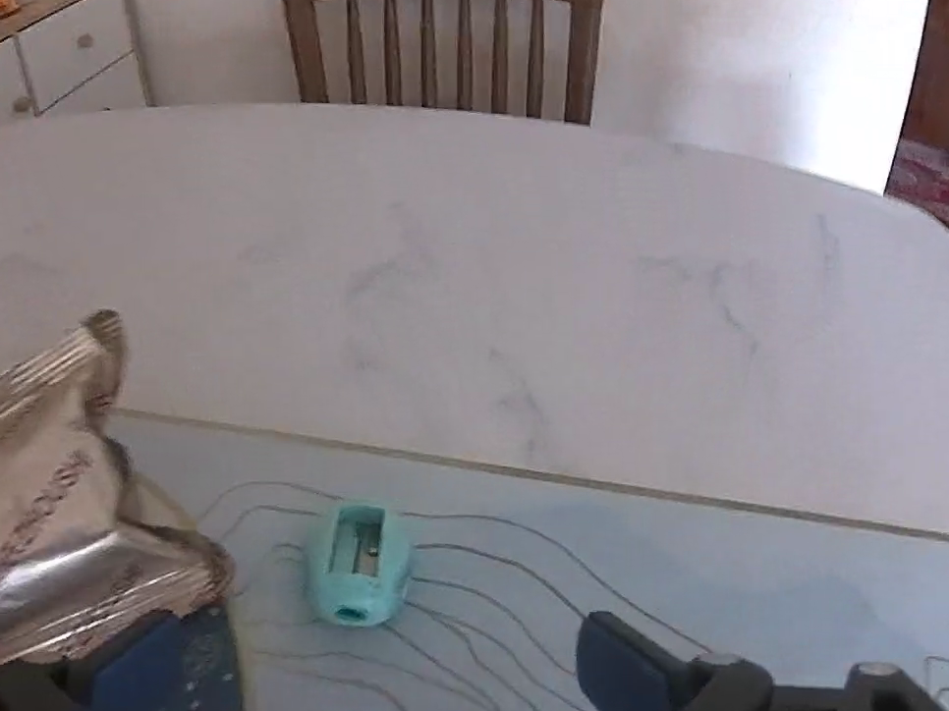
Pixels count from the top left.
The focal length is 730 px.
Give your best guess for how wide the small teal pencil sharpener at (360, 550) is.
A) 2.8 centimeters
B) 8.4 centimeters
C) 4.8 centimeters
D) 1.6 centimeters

A

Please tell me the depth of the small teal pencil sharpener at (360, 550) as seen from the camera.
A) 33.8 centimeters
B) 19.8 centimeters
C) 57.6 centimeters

B

